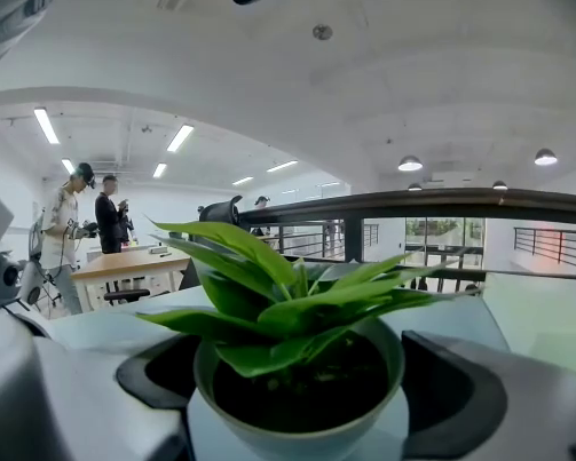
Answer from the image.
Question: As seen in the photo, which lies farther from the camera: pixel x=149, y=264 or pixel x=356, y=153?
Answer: pixel x=356, y=153

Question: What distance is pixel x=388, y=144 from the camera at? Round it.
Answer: 4.4 metres

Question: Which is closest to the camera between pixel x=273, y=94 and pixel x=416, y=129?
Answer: pixel x=273, y=94

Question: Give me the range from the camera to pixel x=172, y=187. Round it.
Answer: 6.0 metres

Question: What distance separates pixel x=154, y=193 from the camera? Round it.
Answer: 5.6 metres

